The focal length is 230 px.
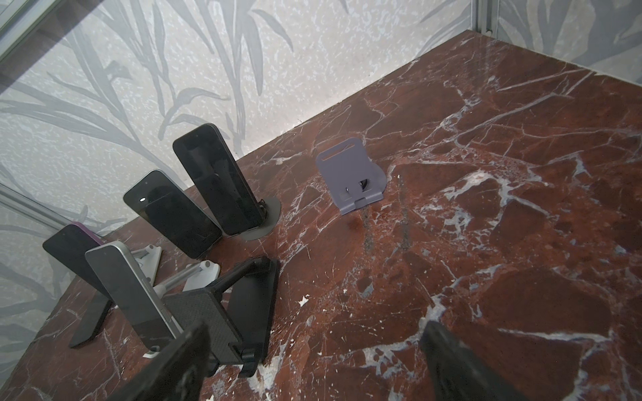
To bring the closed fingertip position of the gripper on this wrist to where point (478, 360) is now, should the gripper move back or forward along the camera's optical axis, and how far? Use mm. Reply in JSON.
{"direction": "back", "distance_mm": 24}

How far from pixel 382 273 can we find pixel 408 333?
5.7 cm

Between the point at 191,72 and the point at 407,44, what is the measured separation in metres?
0.47

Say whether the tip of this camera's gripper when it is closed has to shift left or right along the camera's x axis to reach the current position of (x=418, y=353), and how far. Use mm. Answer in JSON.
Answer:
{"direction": "right", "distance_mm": 89}

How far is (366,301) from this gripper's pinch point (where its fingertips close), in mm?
155

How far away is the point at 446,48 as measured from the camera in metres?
0.44

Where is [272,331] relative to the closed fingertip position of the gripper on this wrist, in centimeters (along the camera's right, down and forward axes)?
(-4.6, 8.9, 16.7)

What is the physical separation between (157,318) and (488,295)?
34.4cm

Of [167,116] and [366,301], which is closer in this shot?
[366,301]

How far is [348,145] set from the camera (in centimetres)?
25.9

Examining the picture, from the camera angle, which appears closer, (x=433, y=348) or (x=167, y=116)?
(x=433, y=348)

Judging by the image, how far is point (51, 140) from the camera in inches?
21.49

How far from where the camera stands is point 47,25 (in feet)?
1.36

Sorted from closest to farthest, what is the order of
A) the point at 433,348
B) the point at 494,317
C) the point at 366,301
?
the point at 433,348 → the point at 494,317 → the point at 366,301

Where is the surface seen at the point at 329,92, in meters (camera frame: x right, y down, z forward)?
(0.040, -0.243, 0.536)

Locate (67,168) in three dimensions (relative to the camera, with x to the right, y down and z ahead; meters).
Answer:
(-0.647, -0.084, 0.596)

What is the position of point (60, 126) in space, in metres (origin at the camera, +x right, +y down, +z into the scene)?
(-0.589, -0.167, 0.527)

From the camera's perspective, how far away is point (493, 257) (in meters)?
0.20

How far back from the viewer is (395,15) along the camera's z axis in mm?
454

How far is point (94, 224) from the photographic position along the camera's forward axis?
0.73 metres

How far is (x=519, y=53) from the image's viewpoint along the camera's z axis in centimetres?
33.8

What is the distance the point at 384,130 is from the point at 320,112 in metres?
0.23

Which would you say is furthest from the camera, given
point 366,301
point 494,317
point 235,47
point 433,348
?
point 235,47

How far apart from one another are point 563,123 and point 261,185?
1.420 feet

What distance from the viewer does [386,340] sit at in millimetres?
204

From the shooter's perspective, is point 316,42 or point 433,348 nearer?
point 433,348

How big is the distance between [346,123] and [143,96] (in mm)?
455
